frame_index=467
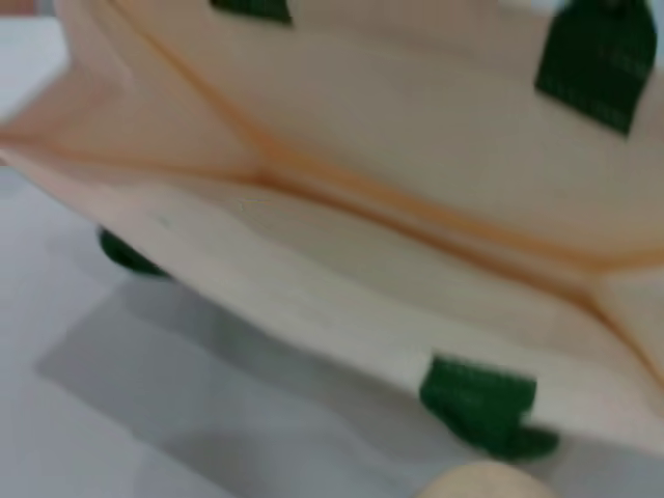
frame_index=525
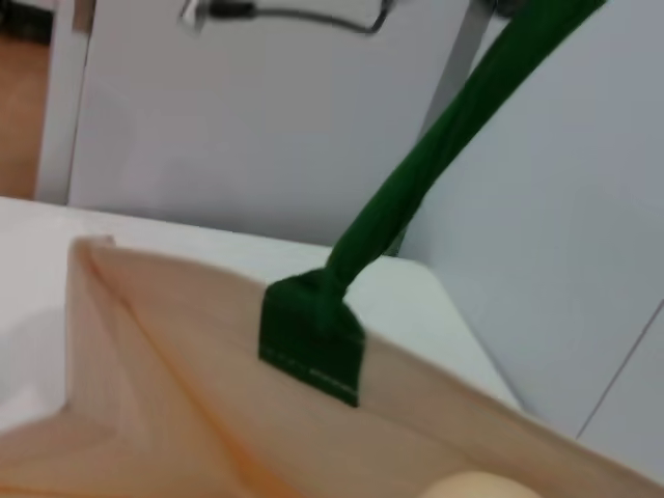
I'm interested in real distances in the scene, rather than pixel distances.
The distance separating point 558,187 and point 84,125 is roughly 17.6 in.
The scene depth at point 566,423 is 20.5 in.
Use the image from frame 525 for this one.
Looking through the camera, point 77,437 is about 14.5 in away.
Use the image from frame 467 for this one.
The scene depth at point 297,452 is 12.6 in.
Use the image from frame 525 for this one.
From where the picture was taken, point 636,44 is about 19.0 in away.
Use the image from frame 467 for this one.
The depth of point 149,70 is 13.4 in.
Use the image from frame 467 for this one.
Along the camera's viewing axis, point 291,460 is 12.5 in out.
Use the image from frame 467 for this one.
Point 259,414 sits 13.2 in from the camera.
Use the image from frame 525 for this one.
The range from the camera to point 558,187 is 21.7 in.
